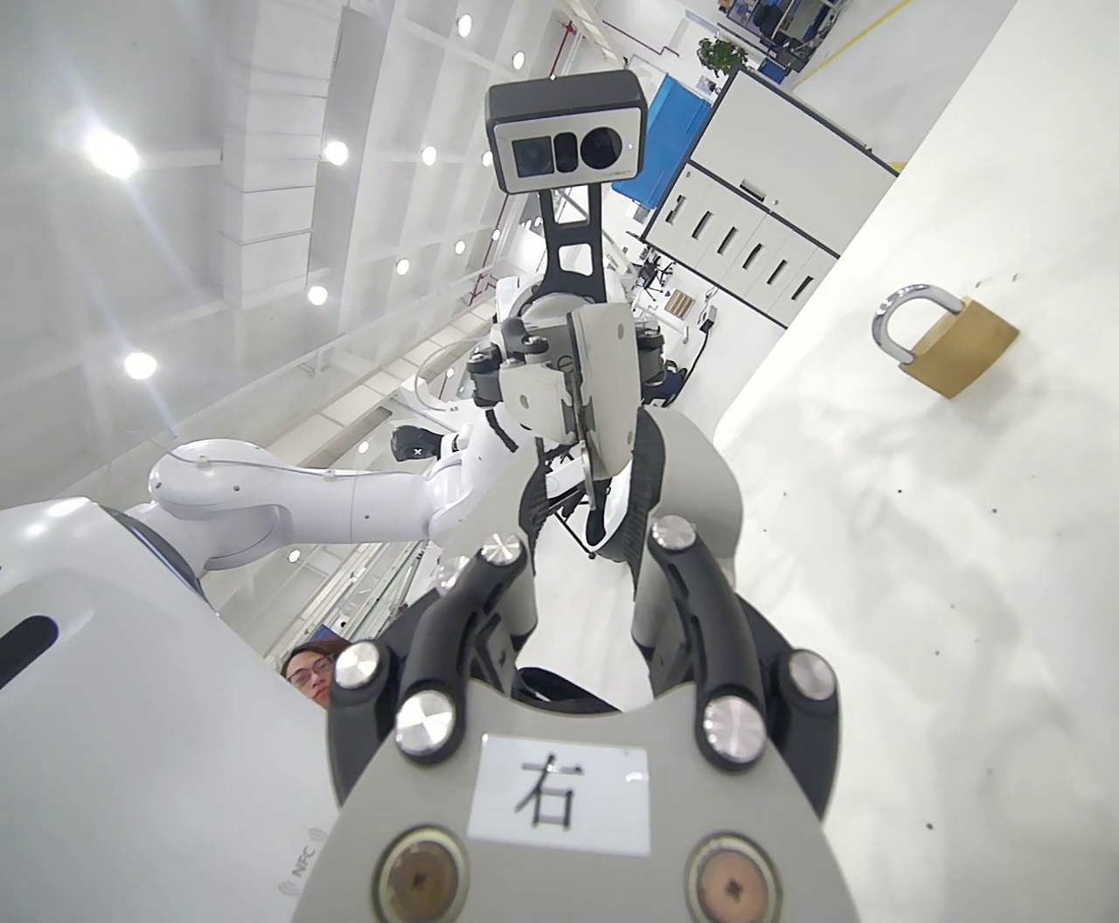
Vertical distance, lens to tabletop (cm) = 18.3
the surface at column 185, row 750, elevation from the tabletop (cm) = 31.5
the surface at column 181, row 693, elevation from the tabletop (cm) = 34.3
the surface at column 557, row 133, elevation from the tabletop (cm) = 23.7
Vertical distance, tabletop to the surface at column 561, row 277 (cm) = 21.6
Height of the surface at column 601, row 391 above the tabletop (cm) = 17.5
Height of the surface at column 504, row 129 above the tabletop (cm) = 25.7
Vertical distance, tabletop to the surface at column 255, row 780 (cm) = 26.5
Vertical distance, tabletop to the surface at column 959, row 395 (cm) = 0.0
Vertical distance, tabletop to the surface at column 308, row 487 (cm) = 41.8
